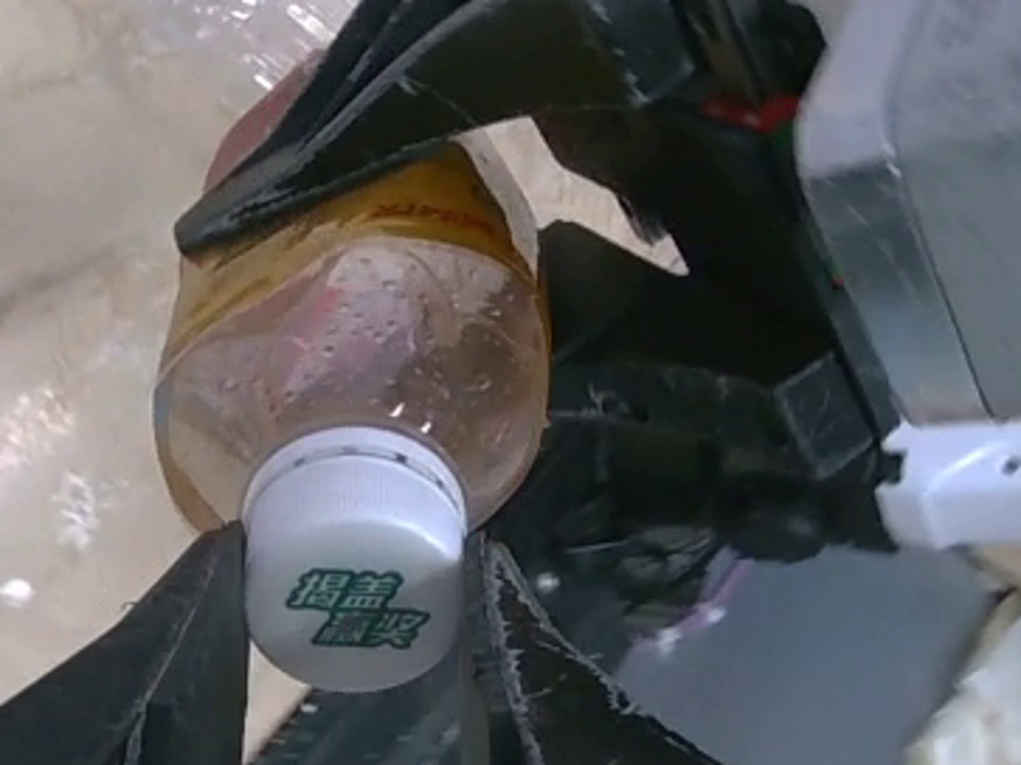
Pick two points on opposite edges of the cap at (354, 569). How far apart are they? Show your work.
True size ≈ 3.4 cm
Edges: (354, 428), (354, 690)
Size in the image = 690 − 428 = 262 px
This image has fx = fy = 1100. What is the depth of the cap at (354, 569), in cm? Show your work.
Depth = focal length × true size ÷ size in the image = 1100 × 3.4 ÷ 262 = 14.3 cm
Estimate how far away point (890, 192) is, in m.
0.104
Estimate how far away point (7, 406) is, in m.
0.341
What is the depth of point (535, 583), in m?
0.485
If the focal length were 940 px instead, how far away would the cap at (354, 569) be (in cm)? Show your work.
Depth = focal length × true size ÷ size in the image = 940 × 3.4 ÷ 262 = 12.2 cm
